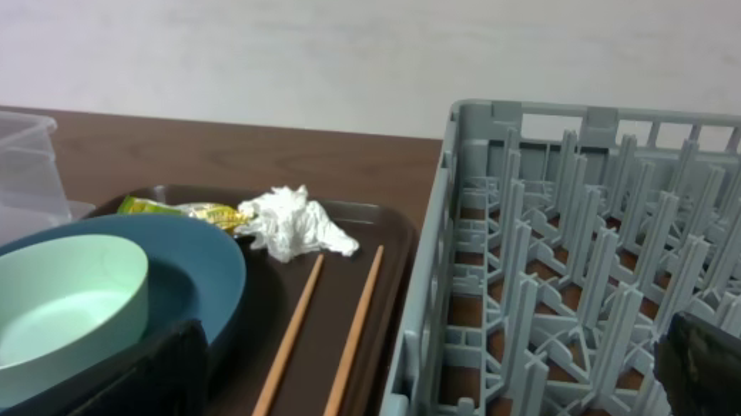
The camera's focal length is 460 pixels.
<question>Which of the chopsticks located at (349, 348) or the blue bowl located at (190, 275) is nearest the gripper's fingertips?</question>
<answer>The chopsticks</answer>
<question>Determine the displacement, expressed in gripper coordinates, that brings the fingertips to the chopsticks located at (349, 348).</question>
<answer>Left by 5.1 cm; down by 15.2 cm; forward by 16.1 cm</answer>
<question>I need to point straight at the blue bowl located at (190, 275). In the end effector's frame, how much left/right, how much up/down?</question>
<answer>Left by 18.1 cm; down by 13.6 cm</answer>
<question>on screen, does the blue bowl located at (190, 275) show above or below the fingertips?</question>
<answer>Above</answer>
